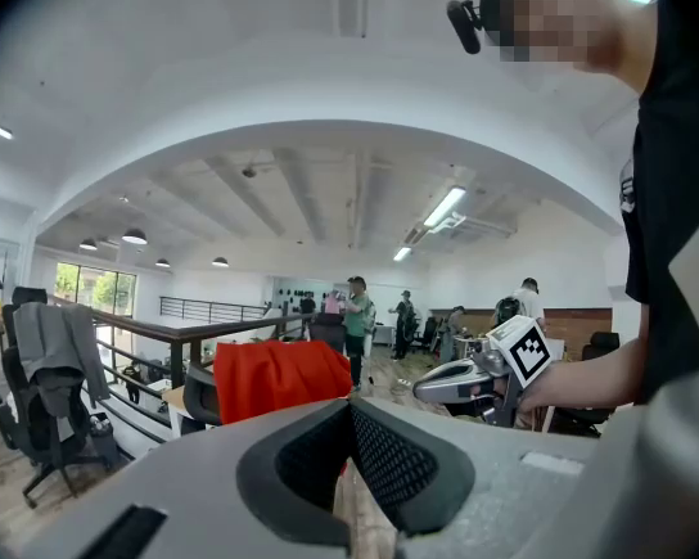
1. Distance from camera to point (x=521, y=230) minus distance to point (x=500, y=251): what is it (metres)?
Approx. -0.52 m
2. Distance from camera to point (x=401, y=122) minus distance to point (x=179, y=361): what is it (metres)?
Approx. 0.13 m
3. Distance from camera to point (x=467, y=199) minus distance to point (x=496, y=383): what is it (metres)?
Approx. 2.75 m
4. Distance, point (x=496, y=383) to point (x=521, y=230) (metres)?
Approx. 3.94 m
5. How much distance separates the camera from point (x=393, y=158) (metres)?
Approx. 2.82 m
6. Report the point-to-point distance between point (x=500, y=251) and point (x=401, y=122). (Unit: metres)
Approx. 3.57 m
